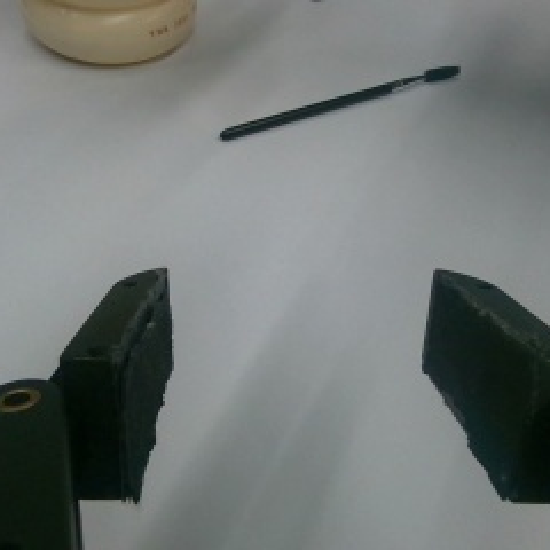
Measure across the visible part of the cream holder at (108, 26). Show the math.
Actual size ≈ 9.0 cm
Edge pixels: (30, 33), (191, 33)
Size in the image = 191 − 30 = 161 px
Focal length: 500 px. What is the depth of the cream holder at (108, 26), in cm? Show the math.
Depth = focal length × actual size ÷ size in the image = 500 × 9.0 ÷ 161 = 28.0 cm
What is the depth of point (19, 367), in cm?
17.9
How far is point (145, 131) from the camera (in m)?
0.258
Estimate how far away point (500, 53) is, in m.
0.338
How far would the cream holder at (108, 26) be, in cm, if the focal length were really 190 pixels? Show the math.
Depth = focal length × actual size ÷ size in the image = 190 × 9.0 ÷ 161 = 10.6 cm
